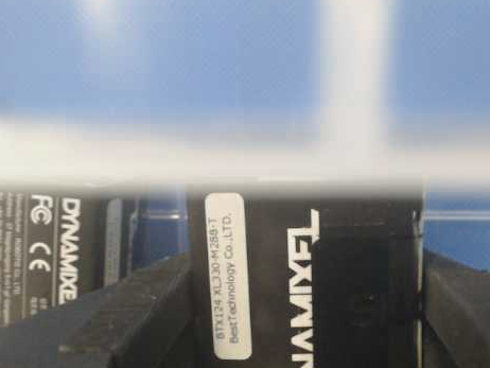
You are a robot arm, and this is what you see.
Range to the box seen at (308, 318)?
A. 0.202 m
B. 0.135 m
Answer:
B. 0.135 m
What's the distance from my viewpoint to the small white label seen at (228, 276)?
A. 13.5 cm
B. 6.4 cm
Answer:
A. 13.5 cm
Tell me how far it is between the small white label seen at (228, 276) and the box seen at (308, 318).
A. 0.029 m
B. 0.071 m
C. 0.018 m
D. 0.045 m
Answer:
C. 0.018 m
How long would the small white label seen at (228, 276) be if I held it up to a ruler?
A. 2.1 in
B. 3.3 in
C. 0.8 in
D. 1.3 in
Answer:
D. 1.3 in
